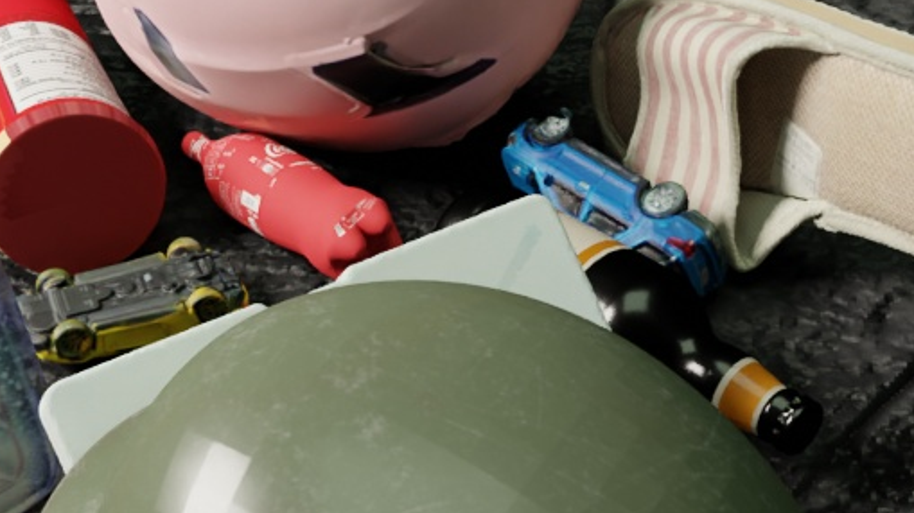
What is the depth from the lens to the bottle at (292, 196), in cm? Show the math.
Edges: (185, 135), (392, 248)
True size across the view ≈ 11.1 cm
Apparent size = √((392 − 185)² + (248 − 135)²) = 236 px
Focal length ≈ 1650 px
Distance from the camera = focal length × true size / apparent size = 1650 × 11.1 / 236 = 77.6 cm
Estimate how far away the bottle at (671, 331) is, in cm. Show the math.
Edges: (550, 211), (821, 422)
True size across the view ≈ 13.9 cm
Apparent size = √((821 − 550)² + (422 − 211)²) = 343 px
Distance from the camera = focal length × true size / apparent size = 1650 × 13.9 / 343 = 66.9 cm
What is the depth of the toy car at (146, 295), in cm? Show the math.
Edges: (27, 328), (235, 271)
True size across the view ≈ 9.6 cm
Apparent size = √((235 − 27)² + (328 − 271)²) = 216 px
Distance from the camera = focal length × true size / apparent size = 1650 × 9.6 / 216 = 73.3 cm
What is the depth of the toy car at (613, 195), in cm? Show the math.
Edges: (506, 141), (726, 267)
True size across the view ≈ 11.3 cm
Apparent size = √((726 − 506)² + (267 − 141)²) = 254 px
Distance from the camera = focal length × true size / apparent size = 1650 × 11.3 / 254 = 73.4 cm
